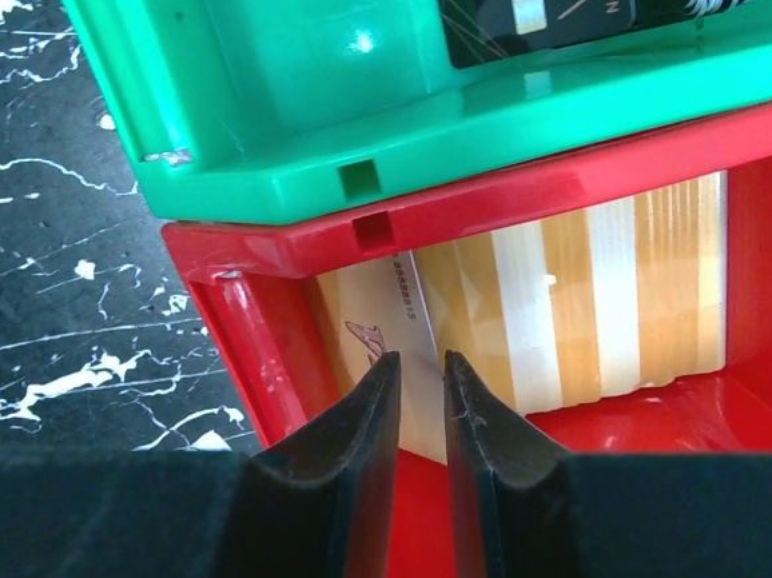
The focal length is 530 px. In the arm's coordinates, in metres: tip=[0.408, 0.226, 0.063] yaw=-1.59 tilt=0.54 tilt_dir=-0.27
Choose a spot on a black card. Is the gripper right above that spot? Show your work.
Black card: pixel (501, 14)
Where the gripper would land: (410, 328)
Error right in the image ≈ 0.025 m
Error up in the image ≈ 0.095 m
Image right, in the arm's axes = (cos(yaw), sin(yaw)) = (cos(-1.59), sin(-1.59)) = (-0.019, -1.000)
Image up, in the arm's axes = (-sin(yaw), cos(yaw)) = (1.000, -0.019)
Move = error right × image right + error up × image up = 0.025 × (-0.019, -1.000) + 0.095 × (1.000, -0.019) = (0.095, -0.027) m
Goal = tip + move = (0.408, 0.226) + (0.095, -0.027) = (0.503, 0.199) m
Distance to move = √(0.095² + (-0.027)²) = 0.099 m
Lined up (within 0.02 m)? 0.099 ≥ 0.02, so no
